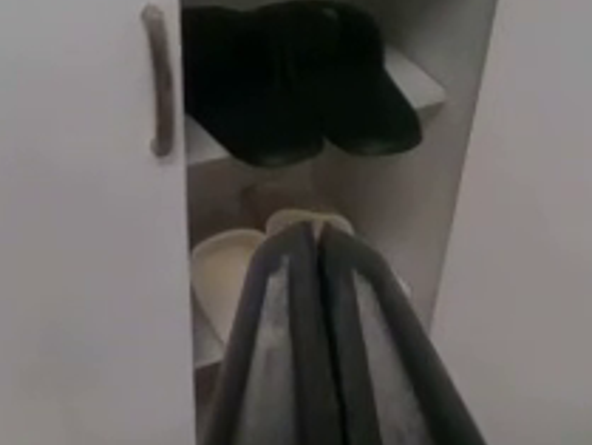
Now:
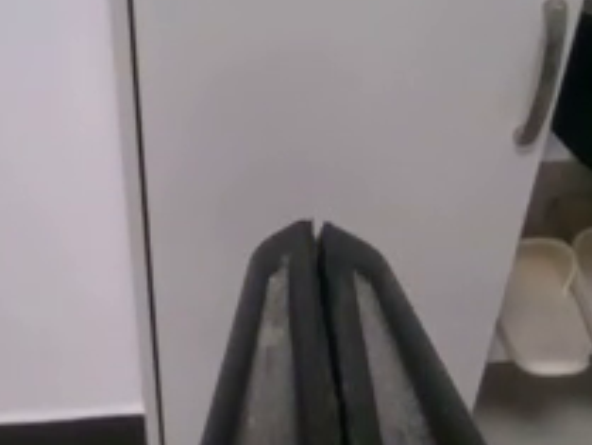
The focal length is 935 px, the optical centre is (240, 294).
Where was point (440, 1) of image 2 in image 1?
[26, 29]
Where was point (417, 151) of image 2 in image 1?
[52, 183]
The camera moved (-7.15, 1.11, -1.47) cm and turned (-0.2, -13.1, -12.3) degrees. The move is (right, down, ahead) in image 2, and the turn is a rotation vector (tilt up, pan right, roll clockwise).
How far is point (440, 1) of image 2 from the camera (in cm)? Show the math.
Same point in image 1: (26, 29)
Lens distortion: small
Corrected for the turn = (26, 29) rotated by (0.2, 13.1, 12.3) degrees = (302, 14)
Shift in x = 302 − 440 = -138 px
Pixels from centre = 302 − 240 = 62 px
Depth = (focal length × move right − pixels from centre × move ahead) / shift = (935 × (-7.15) − 62 × (-1.47)) / (-138) = (-6685.25 − (-91.14)) / (-138) = -6594.11 / (-138) = 47.8 cm
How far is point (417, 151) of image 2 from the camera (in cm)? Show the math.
Same point in image 1: (52, 183)
Lens distortion: small
Corrected for the turn = (52, 183) rotated by (0.2, 13.1, 12.3) degrees = (294, 167)
Shift in x = 294 − 417 = -123 px
Pixels from centre = 294 − 240 = 54 px
Depth = (focal length × move right − pixels from centre × move ahead) / shift = (935 × (-7.15) − 54 × (-1.47)) / (-123) = (-6685.25 − (-79.38)) / (-123) = -6605.87 / (-123) = 53.7 cm
